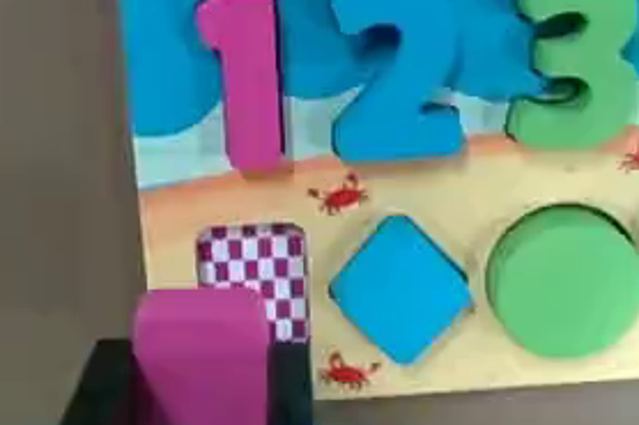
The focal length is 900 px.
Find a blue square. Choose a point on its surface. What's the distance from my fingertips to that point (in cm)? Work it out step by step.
Where the fingertips would meet: pixel (205, 389), depth: about 15.6 cm
Blue square: pixel (398, 288), depth: about 20.0 cm
Ahead = object depth - fingertip depth = 20.0 - 15.6 = 4.4 cm
Right of the fingertips: about 4.1 cm
Down from the fingertips: about -0.8 cm
Total distance = sqrt(ahead^2 + right^2 + down^2) = sqrt(4.4^2 + 4.1^2 + (-0.8)^2) = 6.1 cm
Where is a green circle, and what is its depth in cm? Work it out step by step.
Location: (566, 276)
Opposite edges: (511, 228), (620, 337)
Size in the image = sqrt((620 - 511)^2 + (337 - 228)^2) = 154 px
Actual size: about 3.6 cm
Depth = focal length * actual size / size in the image = 900 * 3.6 / 154 = 21.0 cm
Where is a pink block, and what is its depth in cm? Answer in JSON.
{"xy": [198, 341], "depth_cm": 14.6}
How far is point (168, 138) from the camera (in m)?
0.194
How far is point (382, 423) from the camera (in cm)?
21.7
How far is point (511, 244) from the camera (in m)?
0.201
